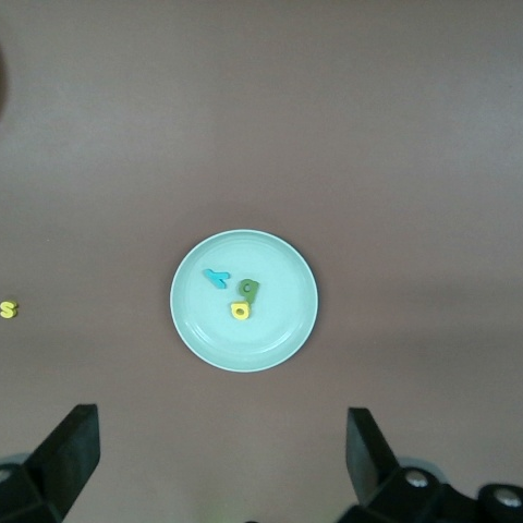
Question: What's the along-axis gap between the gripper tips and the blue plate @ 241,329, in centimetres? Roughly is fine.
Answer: 42 centimetres.

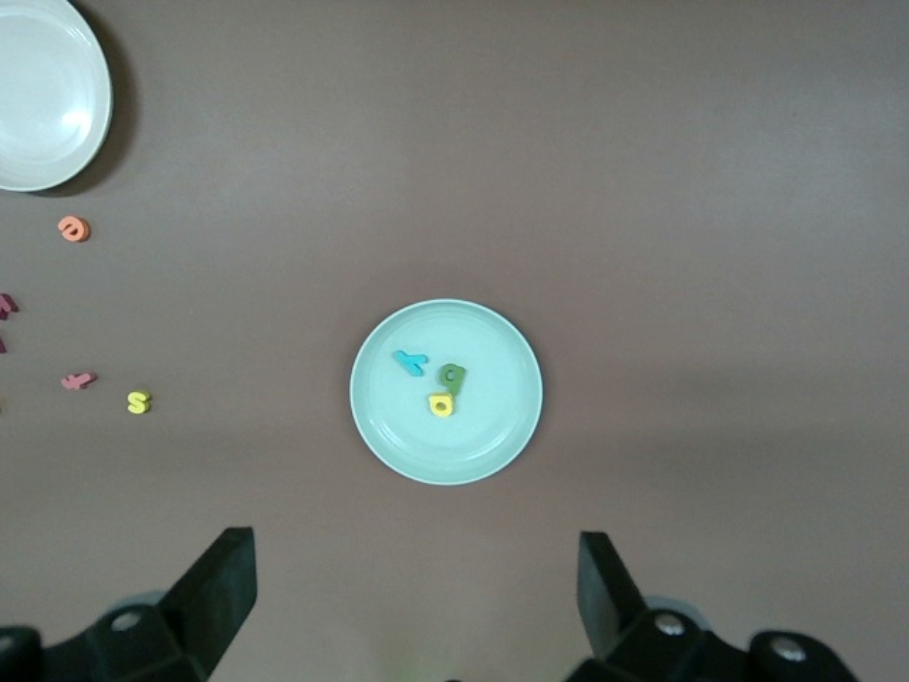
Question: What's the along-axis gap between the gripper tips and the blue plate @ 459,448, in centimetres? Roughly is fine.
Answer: 42 centimetres.

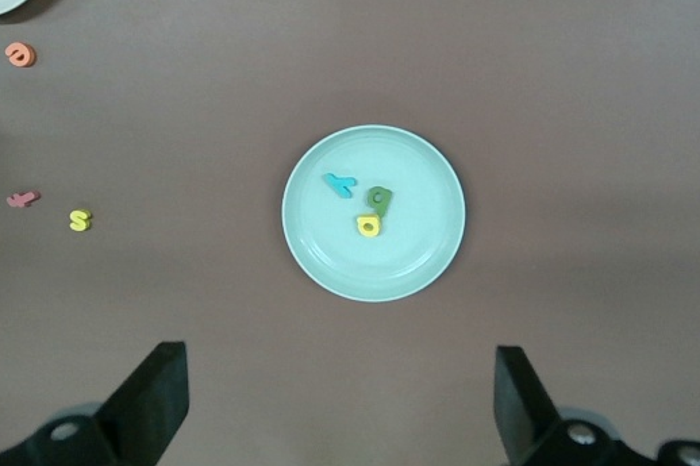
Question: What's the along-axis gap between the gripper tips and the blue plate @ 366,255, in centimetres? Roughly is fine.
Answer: 42 centimetres.

